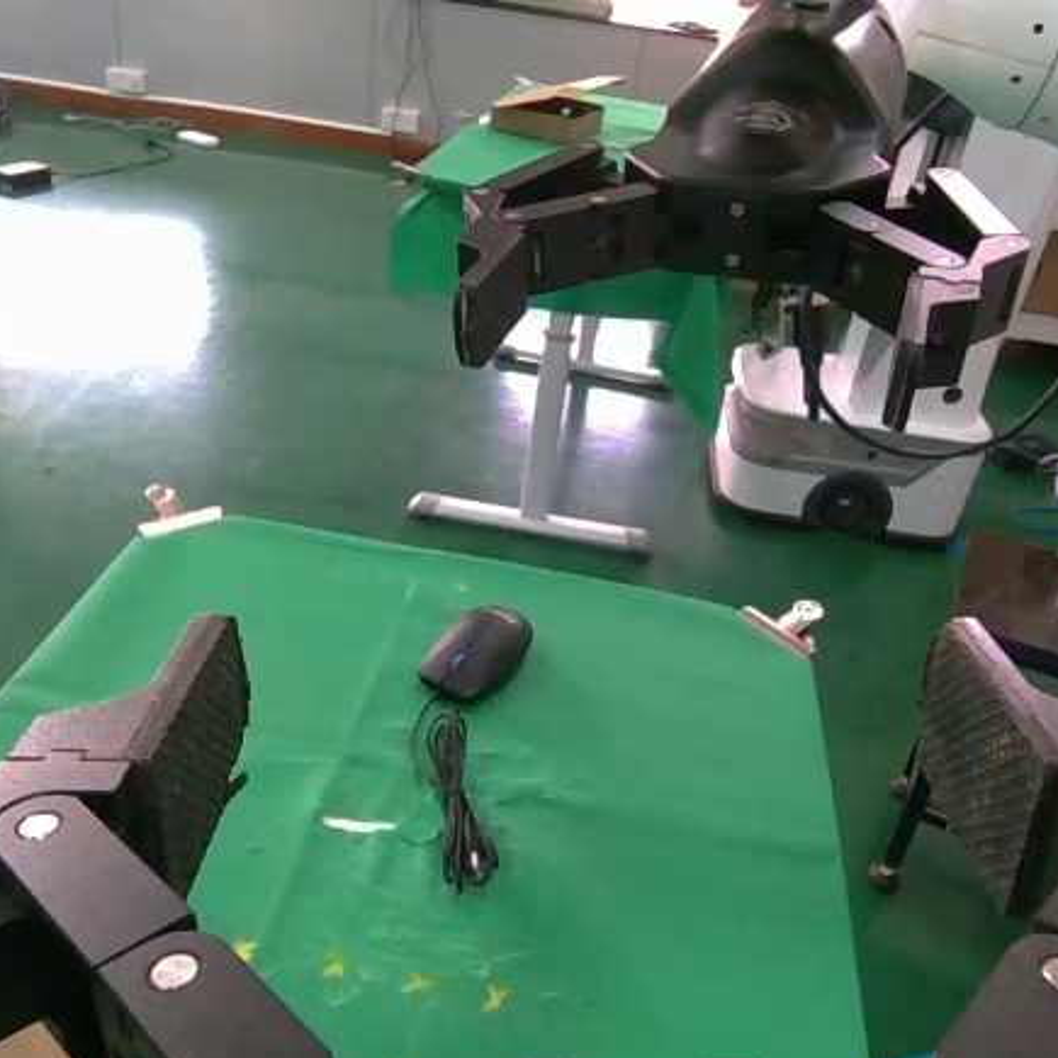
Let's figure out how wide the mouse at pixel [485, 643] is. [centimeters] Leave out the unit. 5.7
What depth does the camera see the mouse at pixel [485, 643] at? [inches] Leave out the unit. 30.2
